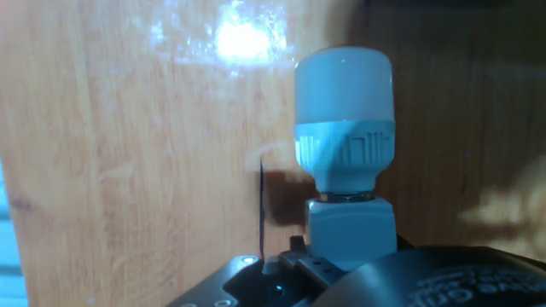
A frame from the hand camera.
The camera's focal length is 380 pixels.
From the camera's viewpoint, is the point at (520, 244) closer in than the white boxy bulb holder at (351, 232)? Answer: no
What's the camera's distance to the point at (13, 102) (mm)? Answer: 232 mm
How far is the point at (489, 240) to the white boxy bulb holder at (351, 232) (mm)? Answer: 161 mm
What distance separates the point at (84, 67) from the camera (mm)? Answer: 224 mm
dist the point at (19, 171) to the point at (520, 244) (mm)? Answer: 329 mm
